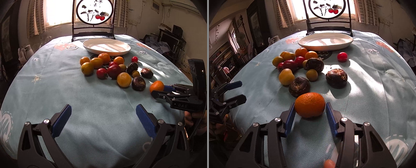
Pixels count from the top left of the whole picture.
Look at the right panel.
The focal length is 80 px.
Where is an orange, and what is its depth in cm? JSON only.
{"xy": [310, 104], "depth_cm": 9.8}
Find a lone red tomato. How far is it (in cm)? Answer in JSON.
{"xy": [342, 56], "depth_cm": 20.9}
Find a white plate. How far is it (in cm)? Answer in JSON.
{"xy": [346, 43], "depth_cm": 23.7}
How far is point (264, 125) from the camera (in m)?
0.07
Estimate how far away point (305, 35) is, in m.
0.57
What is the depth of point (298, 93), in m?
0.14
